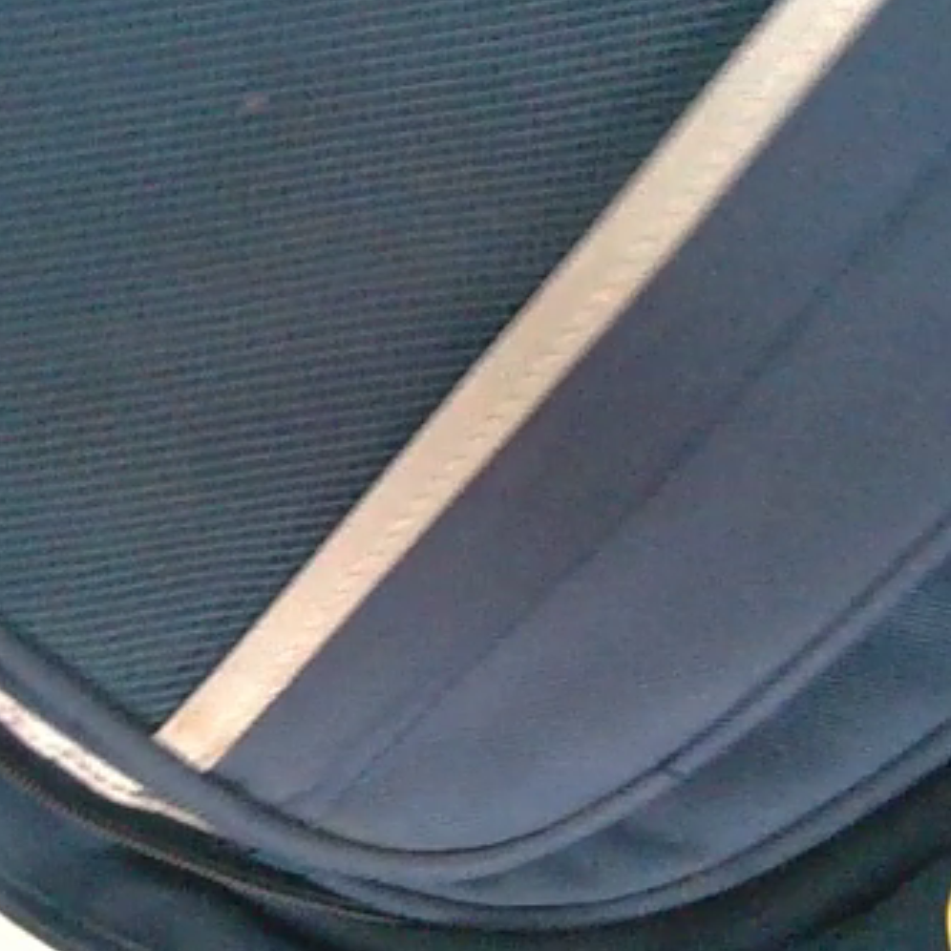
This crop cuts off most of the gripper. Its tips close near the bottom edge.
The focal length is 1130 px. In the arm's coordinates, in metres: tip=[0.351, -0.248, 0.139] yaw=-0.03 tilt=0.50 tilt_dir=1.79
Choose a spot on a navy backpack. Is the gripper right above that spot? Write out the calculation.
Navy backpack: pixel (488, 405)
Going straight down, the gripper lands at: (532, 772)
Error right in the picture ~ -0.005 m
Error up in the picture ~ 0.052 m
Picture right, in the arm's axes = (cos(yaw), sin(yaw)) = (cos(-0.03), sin(-0.03)) = (1.000, -0.030)
Picture up, in the arm's axes = (-sin(yaw), cos(yaw)) = (0.030, 1.000)
Move = error right * picture right + error up * picture up = -0.005 * (1.000, -0.030) + 0.052 * (0.030, 1.000) = (-0.003, 0.052) m
New position = tip + move = (0.351, -0.248) + (-0.003, 0.052) = (0.348, -0.196) m
Length of the move = sqrt((-0.003)**2 + 0.052**2) = 0.052 m
Lined up (within 0.02 m)? 0.052 >= 0.02, so no
